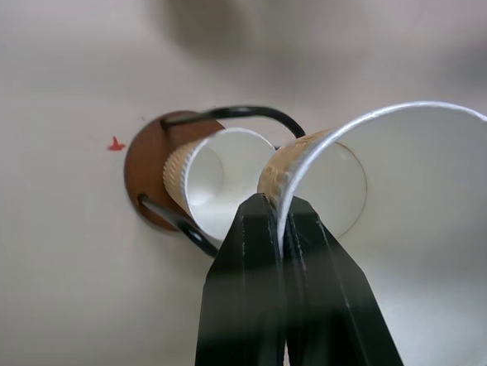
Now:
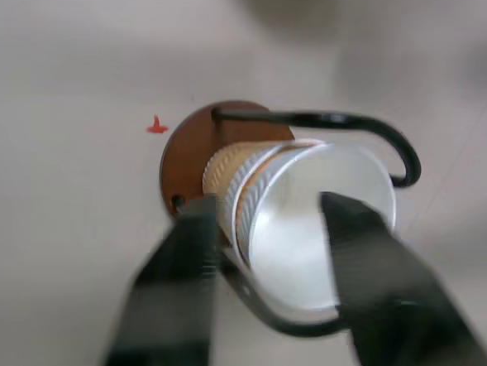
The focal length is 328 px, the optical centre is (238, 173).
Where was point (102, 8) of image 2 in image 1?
[58, 54]
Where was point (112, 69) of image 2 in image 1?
[72, 101]
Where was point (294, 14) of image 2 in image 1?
[213, 39]
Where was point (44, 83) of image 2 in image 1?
[18, 119]
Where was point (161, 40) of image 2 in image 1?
[109, 73]
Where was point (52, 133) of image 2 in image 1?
[30, 159]
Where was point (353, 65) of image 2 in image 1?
[269, 72]
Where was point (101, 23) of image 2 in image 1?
[58, 66]
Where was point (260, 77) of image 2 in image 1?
[194, 91]
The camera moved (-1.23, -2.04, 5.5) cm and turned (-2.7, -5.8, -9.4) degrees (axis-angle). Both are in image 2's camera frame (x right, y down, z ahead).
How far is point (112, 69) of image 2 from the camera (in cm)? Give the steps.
Same point in image 1: (72, 101)
Lens distortion: small
With the camera's turn undone = (72, 101) rotated by (2.7, 5.8, 9.4) degrees = (124, 65)
Disparity in x = 124 - 112 = 12 px
Pixels from centre = 124 - 238 = -114 px
Depth = (focal length · move right - pixels from centre · move ahead) / disparity = (328 · (-1.23) - (-114) · 5.5) / 12 = (-403.44 - (-627)) / 12 = 223.56 / 12 = 18.6 cm
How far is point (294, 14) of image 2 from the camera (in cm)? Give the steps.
Same point in image 1: (213, 39)
Lens distortion: small
With the camera's turn undone = (213, 39) rotated by (2.7, 5.8, 9.4) degrees = (270, 21)
Disparity in x = 270 - 294 = -24 px
Pixels from centre = 270 - 238 = 32 px
Depth = (focal length · move right - pixels from centre · move ahead) / disparity = (328 · (-1.23) - 32 · 5.5) / (-24) = (-403.44 - 176) / (-24) = -579.44 / (-24) = 24.1 cm
